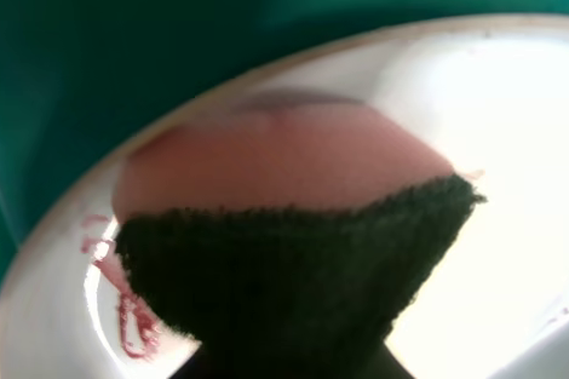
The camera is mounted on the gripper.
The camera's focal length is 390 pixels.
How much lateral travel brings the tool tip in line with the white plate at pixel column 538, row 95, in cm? 5.3 centimeters right
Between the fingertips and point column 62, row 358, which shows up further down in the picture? point column 62, row 358
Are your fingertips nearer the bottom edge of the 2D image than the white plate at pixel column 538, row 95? yes
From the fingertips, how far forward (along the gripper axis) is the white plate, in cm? ~1.1 centimeters
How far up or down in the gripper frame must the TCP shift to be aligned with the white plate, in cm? 4.8 centimeters up
